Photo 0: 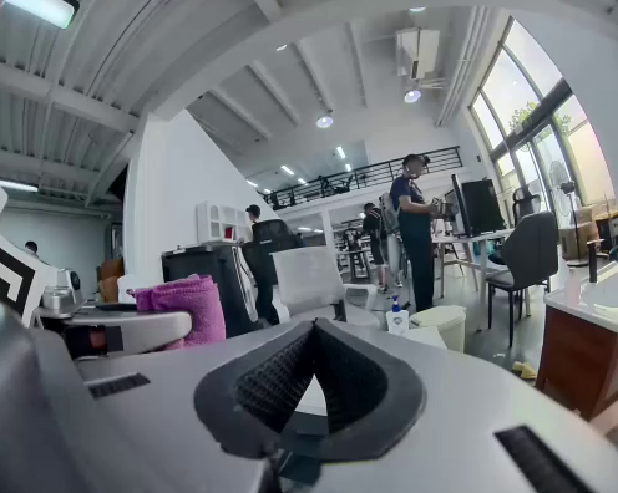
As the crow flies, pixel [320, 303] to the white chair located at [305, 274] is 0.23 m.
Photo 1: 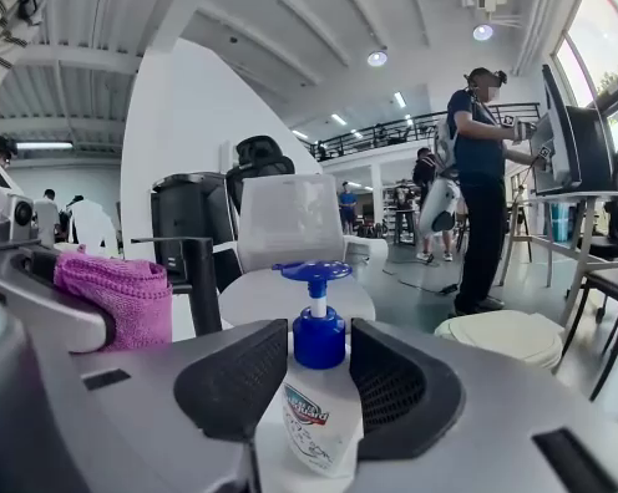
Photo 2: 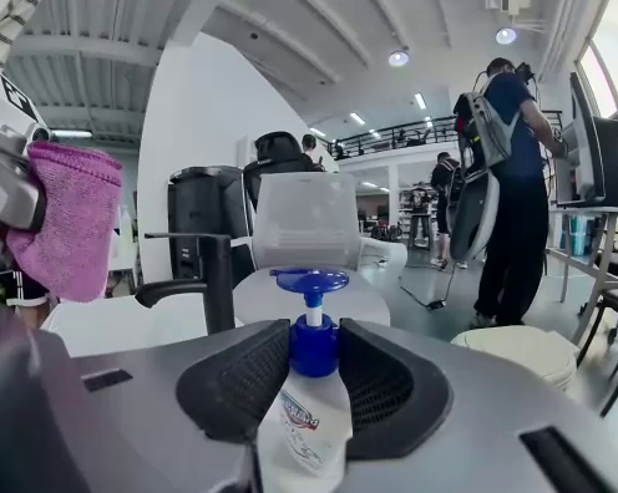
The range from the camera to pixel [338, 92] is 5.03 m.
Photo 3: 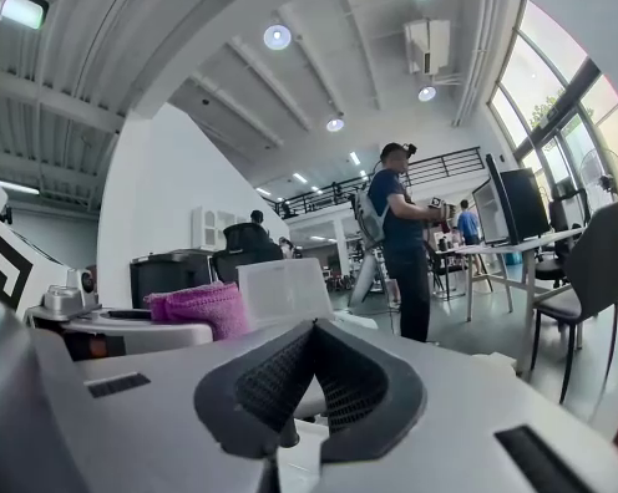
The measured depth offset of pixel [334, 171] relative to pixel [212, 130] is 1.90 m.
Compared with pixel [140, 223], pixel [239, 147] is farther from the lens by 4.38 m.
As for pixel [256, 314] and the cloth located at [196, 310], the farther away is pixel [256, 314].
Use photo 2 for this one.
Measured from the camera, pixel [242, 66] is 2.19 m away.
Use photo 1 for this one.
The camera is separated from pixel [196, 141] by 2.09 m.
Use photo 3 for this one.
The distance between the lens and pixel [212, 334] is 0.13 m.
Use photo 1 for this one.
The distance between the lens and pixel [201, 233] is 1.18 m.
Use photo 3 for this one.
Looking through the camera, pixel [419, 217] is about 1.05 m away.
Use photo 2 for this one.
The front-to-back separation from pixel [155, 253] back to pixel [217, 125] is 0.87 m.
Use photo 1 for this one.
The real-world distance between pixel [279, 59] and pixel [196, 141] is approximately 4.44 m.
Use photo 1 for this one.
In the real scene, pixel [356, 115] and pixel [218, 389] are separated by 7.52 m, point to point.
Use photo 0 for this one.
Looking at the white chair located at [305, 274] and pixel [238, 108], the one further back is pixel [238, 108].
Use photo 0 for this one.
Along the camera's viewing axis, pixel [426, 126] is 4.94 m out.
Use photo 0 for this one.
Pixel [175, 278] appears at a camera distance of 1.38 m.
